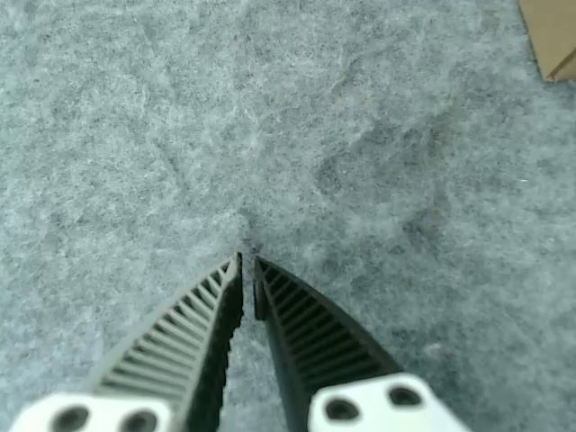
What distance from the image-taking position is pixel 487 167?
0.505 feet

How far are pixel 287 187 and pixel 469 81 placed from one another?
84 mm

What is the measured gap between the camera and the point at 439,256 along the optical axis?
14.6cm

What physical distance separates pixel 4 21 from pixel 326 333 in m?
0.194

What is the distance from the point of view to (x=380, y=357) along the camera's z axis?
0.089m

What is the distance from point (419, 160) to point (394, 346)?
69 mm

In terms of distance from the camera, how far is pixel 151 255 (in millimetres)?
151

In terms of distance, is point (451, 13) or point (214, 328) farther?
point (451, 13)

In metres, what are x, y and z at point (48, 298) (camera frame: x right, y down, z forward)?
(-0.087, 0.029, 0.150)

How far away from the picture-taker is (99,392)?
8.0 centimetres

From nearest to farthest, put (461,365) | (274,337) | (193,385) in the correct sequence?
(193,385) < (274,337) < (461,365)

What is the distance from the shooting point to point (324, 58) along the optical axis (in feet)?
0.549

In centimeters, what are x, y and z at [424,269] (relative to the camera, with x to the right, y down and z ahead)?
(4.9, 1.8, 14.5)

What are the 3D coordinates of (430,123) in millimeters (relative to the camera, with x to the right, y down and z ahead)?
(56, -37, 159)

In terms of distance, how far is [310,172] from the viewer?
156 millimetres

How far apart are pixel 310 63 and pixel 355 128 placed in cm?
3.4

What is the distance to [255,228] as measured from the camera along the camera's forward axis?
15.2 centimetres

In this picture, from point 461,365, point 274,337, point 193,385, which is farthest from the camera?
point 461,365

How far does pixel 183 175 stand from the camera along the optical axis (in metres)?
0.158

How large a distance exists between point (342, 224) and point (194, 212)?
5.6 centimetres

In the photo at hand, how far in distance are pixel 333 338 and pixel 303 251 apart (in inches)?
2.15

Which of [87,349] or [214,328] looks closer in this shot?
[214,328]

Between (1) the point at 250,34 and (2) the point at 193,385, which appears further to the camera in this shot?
(1) the point at 250,34
